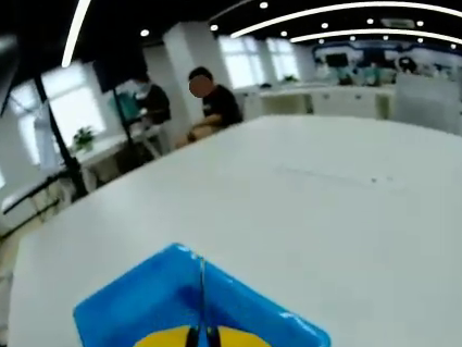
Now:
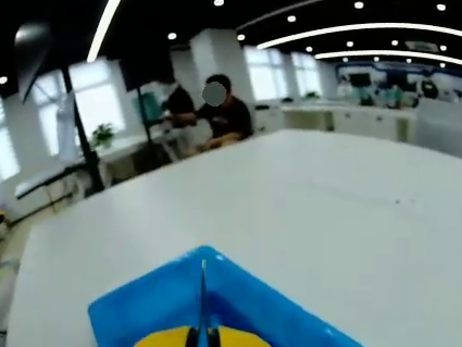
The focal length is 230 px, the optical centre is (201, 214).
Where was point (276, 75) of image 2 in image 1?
[252, 62]
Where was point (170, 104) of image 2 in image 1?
[145, 102]
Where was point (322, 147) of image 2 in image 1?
[299, 131]
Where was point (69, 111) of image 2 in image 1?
[45, 120]
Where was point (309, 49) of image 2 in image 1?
[284, 34]
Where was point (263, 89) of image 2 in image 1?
[240, 77]
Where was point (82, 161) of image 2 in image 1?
[63, 169]
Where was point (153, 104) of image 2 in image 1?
[129, 104]
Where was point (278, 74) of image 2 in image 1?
[254, 61]
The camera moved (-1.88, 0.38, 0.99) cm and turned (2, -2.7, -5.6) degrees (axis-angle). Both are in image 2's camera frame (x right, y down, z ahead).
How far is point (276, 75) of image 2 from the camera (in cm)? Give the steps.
Match in image 1: (252, 62)
Lens distortion: too large to triangulate
Depth by eye ≈ 448.3 cm
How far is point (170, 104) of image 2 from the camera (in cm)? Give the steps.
Match in image 1: (145, 102)
Lens distortion: too large to triangulate
Depth by eye ≈ 221.1 cm
